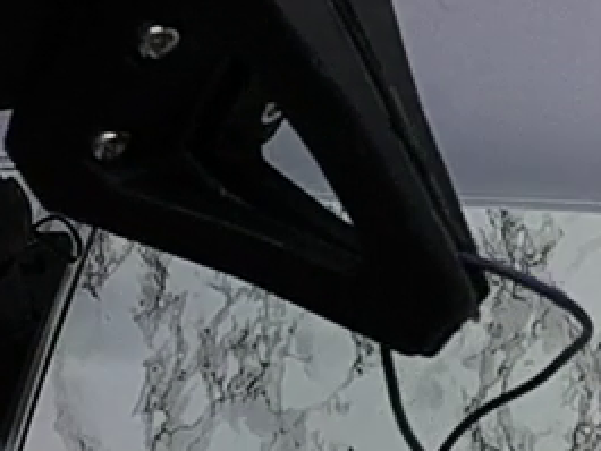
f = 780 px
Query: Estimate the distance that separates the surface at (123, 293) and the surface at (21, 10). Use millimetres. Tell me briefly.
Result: The estimated distance from the surface at (21, 10) to the surface at (123, 293) is 496 millimetres.
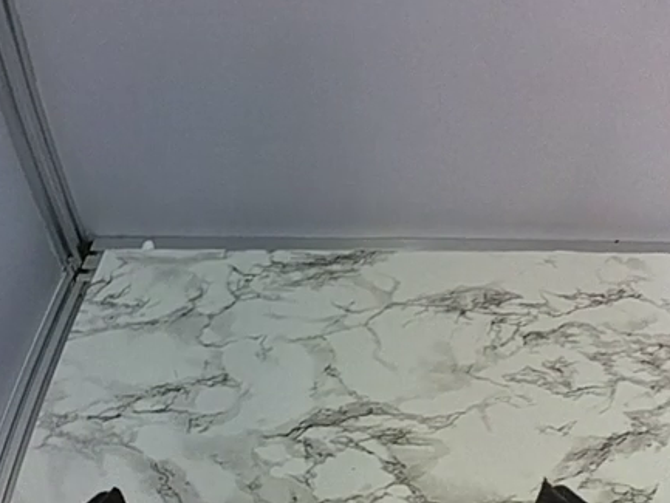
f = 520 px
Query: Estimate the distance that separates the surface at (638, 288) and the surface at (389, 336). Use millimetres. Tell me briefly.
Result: The estimated distance from the surface at (389, 336) to the surface at (638, 288) is 282 millimetres.
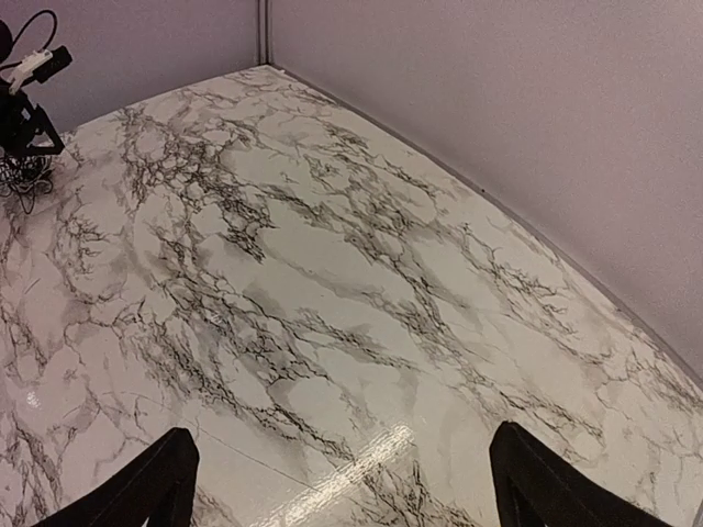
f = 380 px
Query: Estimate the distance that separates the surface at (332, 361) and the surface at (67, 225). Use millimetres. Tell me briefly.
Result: The estimated distance from the surface at (67, 225) to the surface at (332, 361) is 401 millimetres.
